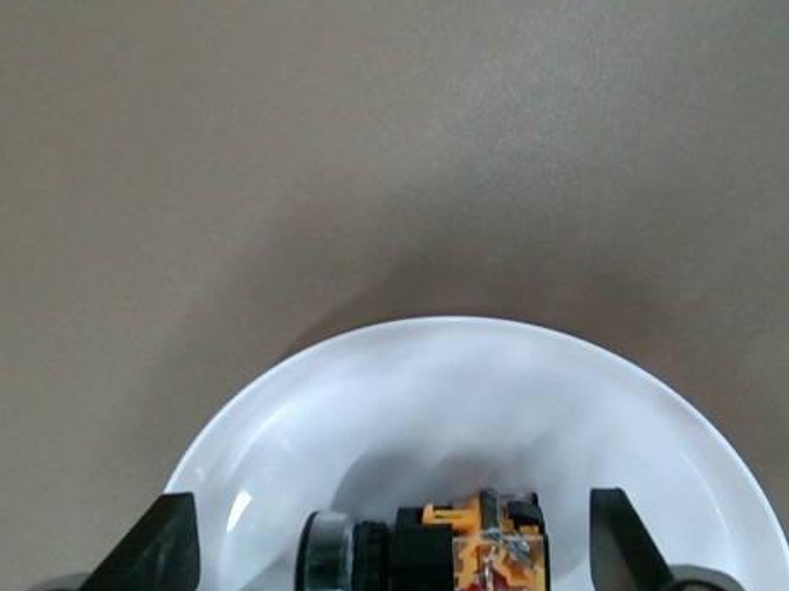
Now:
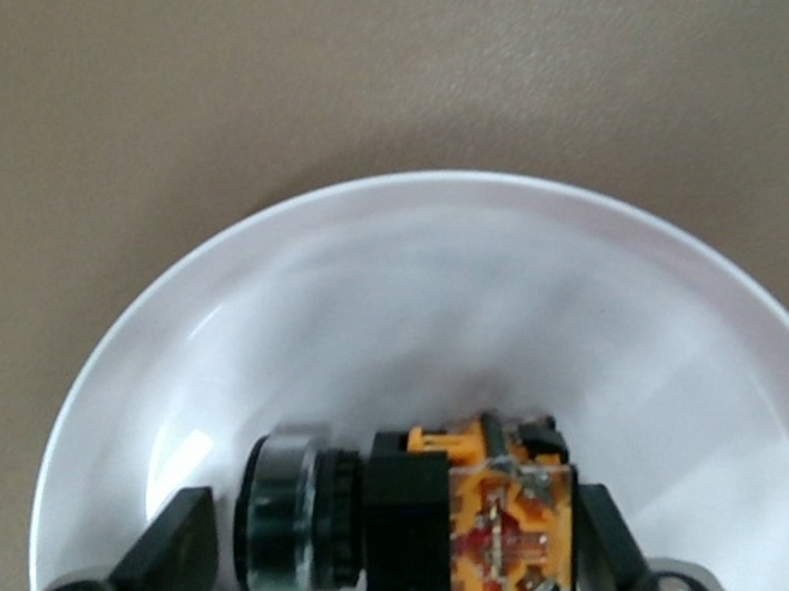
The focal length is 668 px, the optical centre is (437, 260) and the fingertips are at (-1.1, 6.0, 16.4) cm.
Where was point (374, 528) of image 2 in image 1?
[397, 583]
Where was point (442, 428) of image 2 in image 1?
[449, 504]
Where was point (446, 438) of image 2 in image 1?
[452, 513]
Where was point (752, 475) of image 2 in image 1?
[693, 534]
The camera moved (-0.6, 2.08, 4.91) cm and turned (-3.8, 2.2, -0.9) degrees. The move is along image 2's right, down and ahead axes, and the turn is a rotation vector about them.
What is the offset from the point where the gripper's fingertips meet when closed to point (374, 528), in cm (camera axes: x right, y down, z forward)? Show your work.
Match in image 1: (397, 583)
Lens distortion: small
Without the rotation = (397, 583) rotated by (3.8, -2.2, 0.9) degrees = (368, 530)
Disparity in x = 368 - 374 = -6 px, too small to triangulate
Depth by eye ~ 13.3 cm
Right of the camera = (x - centre x) * depth / focal length = (374 - 437) * 13.3 / 668 = -1.3 cm
Down from the camera = (y - centre y) * depth / focal length = (528 - 260) * 13.3 / 668 = 5.3 cm
Offset = (right, down, depth) - fingertips = (-1.3, 5.3, 13.3) - (-1.1, 6.0, 16.4) = (-0.2, -0.7, -3.1) cm
Would closing now pinch that exact spot? maybe
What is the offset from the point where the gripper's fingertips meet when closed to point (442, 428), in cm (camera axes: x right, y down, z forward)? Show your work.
Match in image 1: (449, 504)
Lens distortion: small
Without the rotation = (449, 504) rotated by (3.8, -2.2, 0.9) degrees = (420, 455)
Disparity in y = 455 - 428 = 27 px
Pixels from centre = 455 - 260 = 195 px
Depth = (focal length * move down - pixels from centre * move ahead) / disparity = (668 * 2.08 - 195 * 4.91) / 27 = (1389.44 - 957.45) / 27 = 431.99 / 27 = 16.0 cm
Right of the camera = (x - centre x) * depth / focal length = (442 - 437) * 16.0 / 668 = 0.1 cm
Down from the camera = (y - centre y) * depth / focal length = (428 - 260) * 16.0 / 668 = 4.0 cm
Offset = (right, down, depth) - fingertips = (0.1, 4.0, 16.0) - (-1.1, 6.0, 16.4) = (1.2, -2.0, -0.4) cm
Would closing now pinch that exact spot? no
